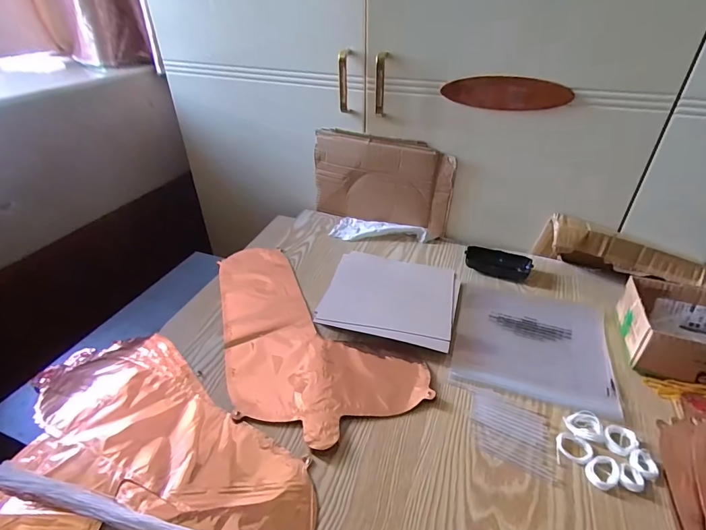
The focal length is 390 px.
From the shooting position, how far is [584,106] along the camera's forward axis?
2.004 ft

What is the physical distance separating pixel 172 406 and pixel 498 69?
2.403ft

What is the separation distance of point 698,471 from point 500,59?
644mm

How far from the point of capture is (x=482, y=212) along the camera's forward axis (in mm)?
751

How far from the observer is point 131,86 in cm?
100.5

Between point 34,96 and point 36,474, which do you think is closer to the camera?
point 36,474

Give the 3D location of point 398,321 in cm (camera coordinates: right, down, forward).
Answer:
(6.8, 8.5, 59.0)

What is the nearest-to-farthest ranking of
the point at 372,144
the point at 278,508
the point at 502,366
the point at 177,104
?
the point at 278,508 < the point at 502,366 < the point at 372,144 < the point at 177,104

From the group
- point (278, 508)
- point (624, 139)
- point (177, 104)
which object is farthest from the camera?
point (177, 104)

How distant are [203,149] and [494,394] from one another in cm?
93.0

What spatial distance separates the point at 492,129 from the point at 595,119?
0.151 meters

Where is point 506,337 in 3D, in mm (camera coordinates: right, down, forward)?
(225, 106, 577)

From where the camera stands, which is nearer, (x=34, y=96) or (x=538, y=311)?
(x=538, y=311)

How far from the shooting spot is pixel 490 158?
0.695 meters

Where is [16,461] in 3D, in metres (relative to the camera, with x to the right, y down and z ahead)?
(-0.366, 0.214, 0.429)

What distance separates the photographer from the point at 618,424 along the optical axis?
459 mm

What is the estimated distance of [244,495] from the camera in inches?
15.69

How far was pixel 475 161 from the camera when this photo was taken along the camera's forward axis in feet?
2.310

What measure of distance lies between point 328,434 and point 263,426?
80mm

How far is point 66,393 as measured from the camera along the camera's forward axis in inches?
20.03

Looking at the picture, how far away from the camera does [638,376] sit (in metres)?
0.514

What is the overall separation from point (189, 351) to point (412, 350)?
0.313 m

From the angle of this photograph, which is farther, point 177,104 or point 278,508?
point 177,104
